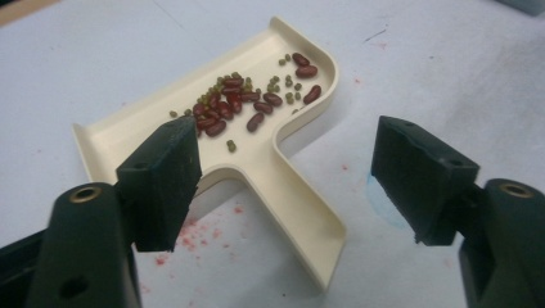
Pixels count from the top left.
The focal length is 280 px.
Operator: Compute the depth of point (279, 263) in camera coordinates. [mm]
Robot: ~148 mm
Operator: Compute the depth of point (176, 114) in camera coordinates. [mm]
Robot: ~208 mm
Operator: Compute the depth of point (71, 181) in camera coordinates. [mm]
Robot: ~189 mm
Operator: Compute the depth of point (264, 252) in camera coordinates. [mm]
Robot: ~152 mm
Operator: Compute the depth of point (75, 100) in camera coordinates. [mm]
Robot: ~229 mm
